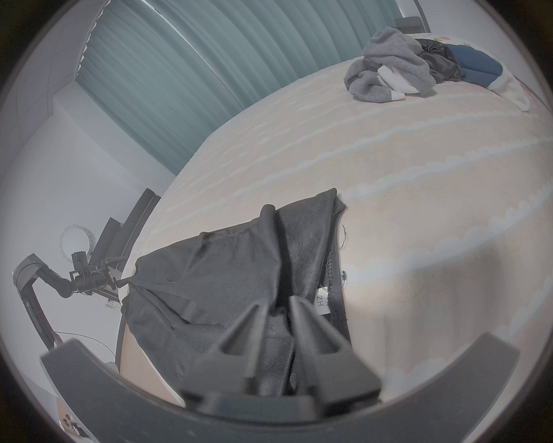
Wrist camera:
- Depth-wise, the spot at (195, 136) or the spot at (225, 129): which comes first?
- The spot at (225, 129).
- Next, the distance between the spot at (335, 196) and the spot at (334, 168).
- ~4.6 cm.
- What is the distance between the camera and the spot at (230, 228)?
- ~20.4 cm.
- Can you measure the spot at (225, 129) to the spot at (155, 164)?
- ~192.5 cm.
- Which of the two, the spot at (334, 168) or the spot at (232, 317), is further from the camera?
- The spot at (334, 168).
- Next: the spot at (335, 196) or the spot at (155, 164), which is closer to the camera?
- The spot at (335, 196).
